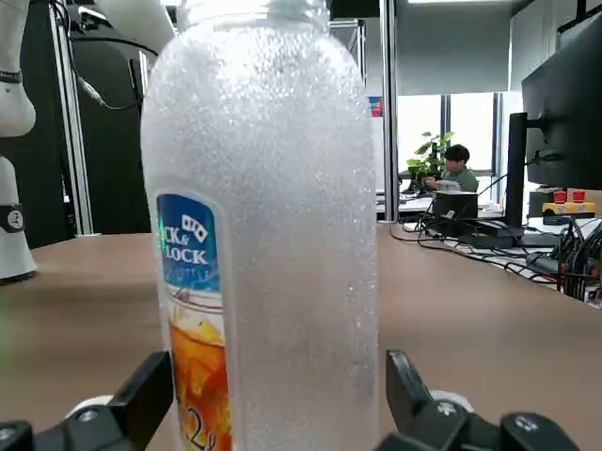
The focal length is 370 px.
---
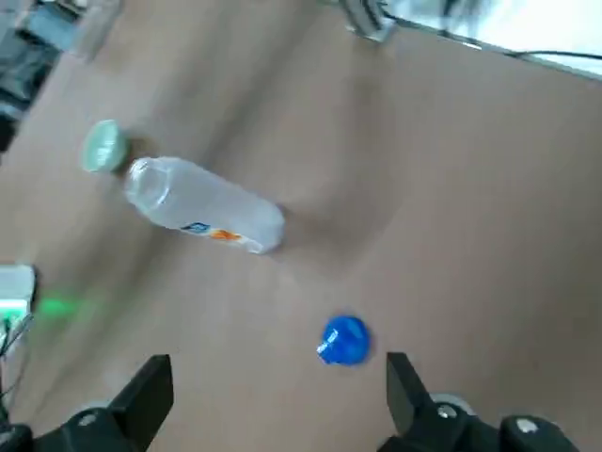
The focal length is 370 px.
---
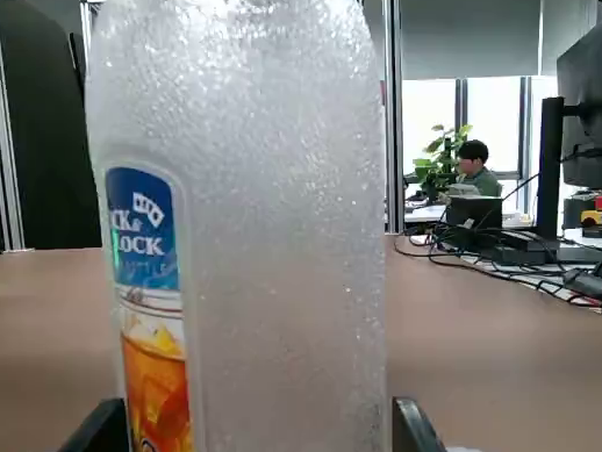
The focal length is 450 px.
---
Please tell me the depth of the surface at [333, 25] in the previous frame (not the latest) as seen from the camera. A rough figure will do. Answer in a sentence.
Seen from the camera, the surface at [333, 25] in the previous frame (not the latest) lies at a depth of 662 millimetres.
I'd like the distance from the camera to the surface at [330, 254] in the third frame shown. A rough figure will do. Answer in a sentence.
The z-distance from the camera to the surface at [330, 254] in the third frame shown is 121 millimetres.
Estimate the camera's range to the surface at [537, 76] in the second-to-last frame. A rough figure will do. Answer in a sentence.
The surface at [537, 76] in the second-to-last frame lies at roughly 451 millimetres from the camera.
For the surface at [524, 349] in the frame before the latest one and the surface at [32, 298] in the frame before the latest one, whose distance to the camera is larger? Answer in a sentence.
Of the surface at [524, 349] in the frame before the latest one and the surface at [32, 298] in the frame before the latest one, the more remote from the camera is the surface at [32, 298] in the frame before the latest one.
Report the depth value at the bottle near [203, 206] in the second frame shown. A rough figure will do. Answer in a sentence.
Looking through the camera, the bottle near [203, 206] in the second frame shown is about 450 millimetres away.
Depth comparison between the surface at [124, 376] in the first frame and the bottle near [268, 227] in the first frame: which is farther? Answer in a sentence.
For the surface at [124, 376] in the first frame versus the bottle near [268, 227] in the first frame, the deeper object is the surface at [124, 376] in the first frame.
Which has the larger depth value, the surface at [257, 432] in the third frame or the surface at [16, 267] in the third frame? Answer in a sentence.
Given the surface at [257, 432] in the third frame and the surface at [16, 267] in the third frame, the farther one from the lens is the surface at [16, 267] in the third frame.
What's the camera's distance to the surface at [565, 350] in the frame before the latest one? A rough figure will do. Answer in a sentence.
The range from the camera to the surface at [565, 350] in the frame before the latest one is 365 millimetres.
